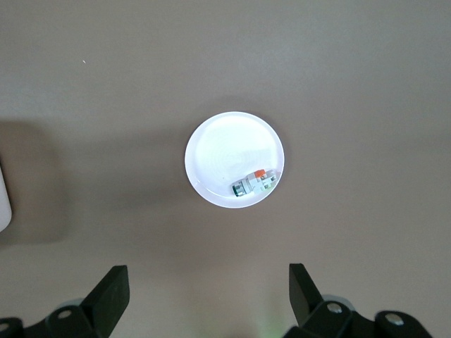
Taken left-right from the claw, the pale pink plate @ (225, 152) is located 0.01 meters right.
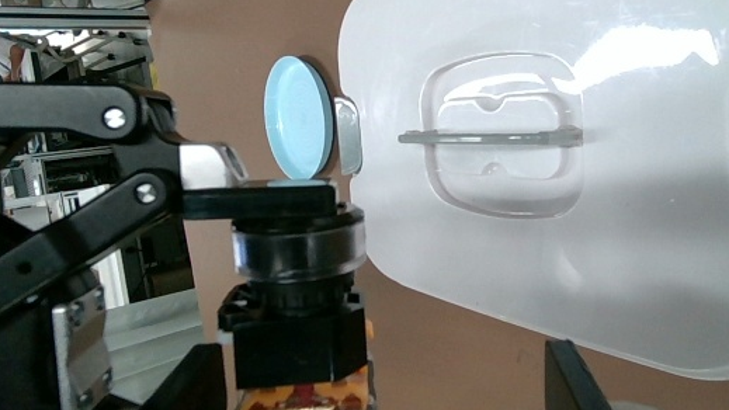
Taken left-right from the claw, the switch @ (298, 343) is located 0.02 meters left.
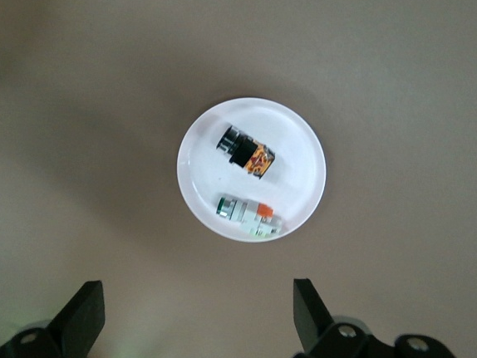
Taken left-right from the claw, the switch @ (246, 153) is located 0.04 meters right.
